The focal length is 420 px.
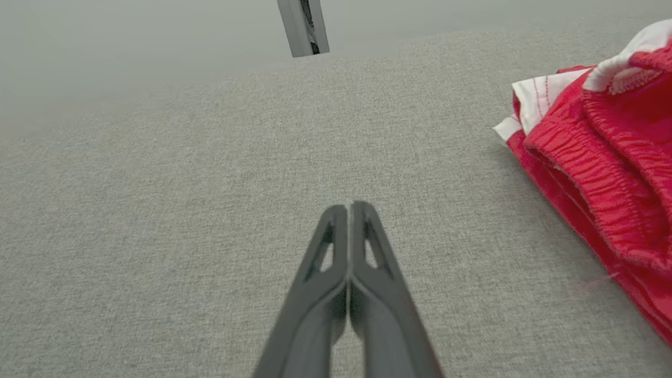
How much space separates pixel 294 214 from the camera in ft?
0.73

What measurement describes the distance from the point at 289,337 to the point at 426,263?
0.425 feet

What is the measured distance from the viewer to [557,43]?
0.33 meters

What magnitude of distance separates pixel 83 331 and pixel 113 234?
0.06 metres

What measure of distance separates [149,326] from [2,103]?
750 mm

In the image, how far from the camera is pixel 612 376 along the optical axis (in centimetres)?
14.6

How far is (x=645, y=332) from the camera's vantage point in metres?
0.15

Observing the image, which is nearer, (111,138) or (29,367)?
(29,367)

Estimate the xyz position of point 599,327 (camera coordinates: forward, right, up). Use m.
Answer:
(0.157, 0.097, -0.051)

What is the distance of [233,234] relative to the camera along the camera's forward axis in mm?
219

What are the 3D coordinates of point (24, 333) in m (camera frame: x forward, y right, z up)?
(0.199, -0.144, -0.067)

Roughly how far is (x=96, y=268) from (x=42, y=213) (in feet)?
0.26

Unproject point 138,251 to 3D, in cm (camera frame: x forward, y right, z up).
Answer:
(22.2, -10.3, -3.2)

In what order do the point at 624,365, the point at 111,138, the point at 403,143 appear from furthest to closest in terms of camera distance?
1. the point at 111,138
2. the point at 403,143
3. the point at 624,365

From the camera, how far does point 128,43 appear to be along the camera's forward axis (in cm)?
63.9

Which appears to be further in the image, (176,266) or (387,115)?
(387,115)

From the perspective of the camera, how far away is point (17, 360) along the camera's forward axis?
0.623 feet

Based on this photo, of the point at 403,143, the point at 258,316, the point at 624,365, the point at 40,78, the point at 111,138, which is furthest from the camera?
the point at 40,78

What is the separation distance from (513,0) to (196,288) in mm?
614

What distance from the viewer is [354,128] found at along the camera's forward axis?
27.3 centimetres

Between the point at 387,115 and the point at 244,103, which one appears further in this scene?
the point at 244,103

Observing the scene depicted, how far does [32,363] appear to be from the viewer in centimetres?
18.7
